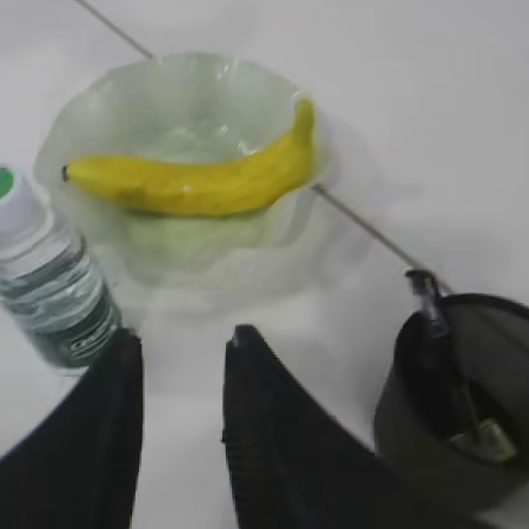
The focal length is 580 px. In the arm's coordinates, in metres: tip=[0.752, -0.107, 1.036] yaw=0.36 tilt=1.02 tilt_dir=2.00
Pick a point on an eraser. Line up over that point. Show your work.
Eraser: at (484, 438)
Where the gripper would land: (221, 513)
Offset right in the image ~ 0.148 m
Offset up in the image ~ 0.031 m
Image right, in the arm's axes = (cos(yaw), sin(yaw)) = (cos(0.36), sin(0.36)) = (0.936, 0.352)
Image up, in the arm's axes = (-sin(yaw), cos(yaw)) = (-0.352, 0.936)
Move = offset right * image right + offset up * image up = 0.148 * (0.936, 0.352) + 0.031 * (-0.352, 0.936) = (0.128, 0.081) m
New position = tip + move = (0.752, -0.107) + (0.128, 0.081) = (0.880, -0.026) m
Distance to move = sqrt(0.128**2 + 0.081**2) = 0.151 m
Lined up already (within 0.02 m)? 0.151 >= 0.02, so no
